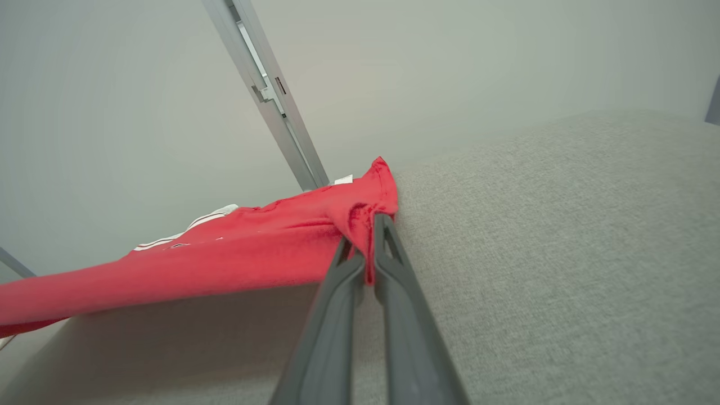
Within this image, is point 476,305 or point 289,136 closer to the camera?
point 476,305

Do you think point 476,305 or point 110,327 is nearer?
point 476,305

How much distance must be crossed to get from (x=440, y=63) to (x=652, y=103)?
50.3cm

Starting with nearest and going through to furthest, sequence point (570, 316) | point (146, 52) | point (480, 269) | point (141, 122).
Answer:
point (570, 316) → point (480, 269) → point (146, 52) → point (141, 122)

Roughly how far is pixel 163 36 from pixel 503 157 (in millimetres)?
635

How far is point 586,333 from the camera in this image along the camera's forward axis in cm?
14.4

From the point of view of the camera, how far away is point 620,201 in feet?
0.684

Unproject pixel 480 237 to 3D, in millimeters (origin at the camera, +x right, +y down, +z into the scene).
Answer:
(95, 29, 220)

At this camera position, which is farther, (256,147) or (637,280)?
(256,147)

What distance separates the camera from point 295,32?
52.4cm

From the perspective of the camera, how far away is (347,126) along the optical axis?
2.041 ft

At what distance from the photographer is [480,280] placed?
0.617 feet

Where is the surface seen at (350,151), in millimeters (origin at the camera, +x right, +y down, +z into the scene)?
(-23, -116, 654)

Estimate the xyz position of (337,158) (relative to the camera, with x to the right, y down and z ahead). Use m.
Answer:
(-0.053, -0.099, 0.664)

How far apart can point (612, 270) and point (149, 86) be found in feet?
2.525

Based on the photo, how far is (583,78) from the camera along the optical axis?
57.1 centimetres

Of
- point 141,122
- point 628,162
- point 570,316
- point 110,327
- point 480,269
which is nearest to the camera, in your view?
point 570,316

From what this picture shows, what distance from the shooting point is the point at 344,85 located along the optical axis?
577 mm

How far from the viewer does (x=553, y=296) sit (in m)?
0.165

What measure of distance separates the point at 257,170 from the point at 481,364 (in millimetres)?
634

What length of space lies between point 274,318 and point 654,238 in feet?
0.888

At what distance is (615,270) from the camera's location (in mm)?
166

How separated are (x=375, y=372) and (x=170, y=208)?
769mm
